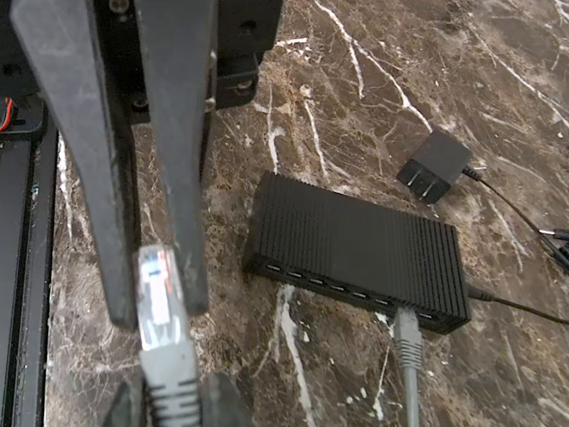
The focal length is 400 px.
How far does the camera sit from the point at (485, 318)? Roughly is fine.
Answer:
It's roughly 34 centimetres from the lens.
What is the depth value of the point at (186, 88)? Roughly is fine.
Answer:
The point at (186, 88) sits about 9 centimetres away.
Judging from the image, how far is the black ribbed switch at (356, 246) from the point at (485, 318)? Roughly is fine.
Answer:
11 centimetres or so.
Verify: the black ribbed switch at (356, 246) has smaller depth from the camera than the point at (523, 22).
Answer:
yes
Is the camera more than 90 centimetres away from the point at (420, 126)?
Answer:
no
